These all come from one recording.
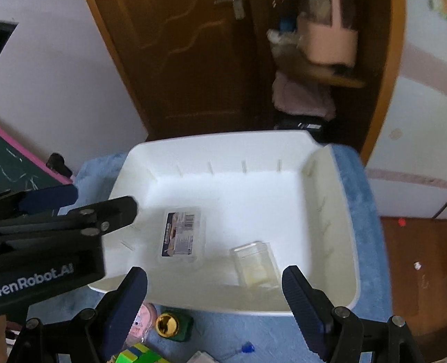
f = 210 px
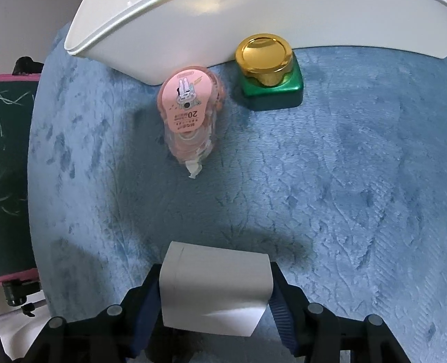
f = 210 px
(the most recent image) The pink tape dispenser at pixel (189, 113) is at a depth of 13.3 cm.
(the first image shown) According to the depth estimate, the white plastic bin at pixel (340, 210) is 21.9 cm from the camera.
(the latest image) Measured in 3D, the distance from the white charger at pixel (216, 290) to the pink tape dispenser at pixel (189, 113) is 10.6 cm.
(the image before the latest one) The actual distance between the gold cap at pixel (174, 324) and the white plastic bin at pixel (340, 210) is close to 23.2 cm.
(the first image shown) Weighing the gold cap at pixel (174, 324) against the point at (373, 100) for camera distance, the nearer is the gold cap at pixel (174, 324).
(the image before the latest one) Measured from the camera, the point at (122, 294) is 7.6 cm away.
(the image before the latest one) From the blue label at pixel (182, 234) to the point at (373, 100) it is 63.6 cm.
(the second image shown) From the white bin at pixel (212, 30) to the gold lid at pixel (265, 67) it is 4.2 cm.
